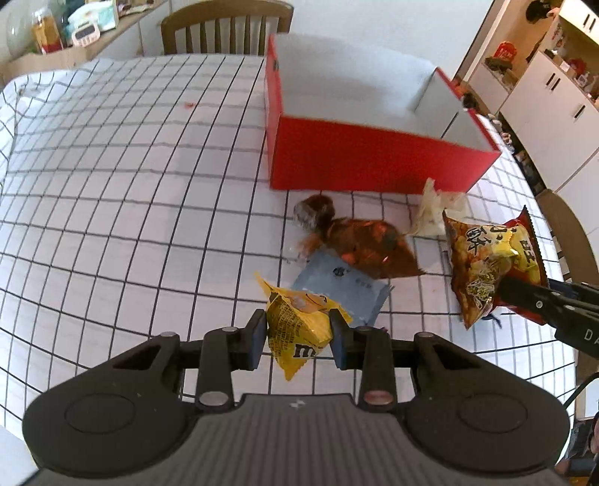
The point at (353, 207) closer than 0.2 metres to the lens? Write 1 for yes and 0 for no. 0
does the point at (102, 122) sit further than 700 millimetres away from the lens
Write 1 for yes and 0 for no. 0
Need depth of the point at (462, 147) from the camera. Roughly 24.8 centimetres
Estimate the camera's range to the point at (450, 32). Roughly 78.5 centimetres
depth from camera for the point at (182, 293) Roughly 24.5 centimetres
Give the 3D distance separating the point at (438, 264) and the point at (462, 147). Roughly 13.8 centimetres
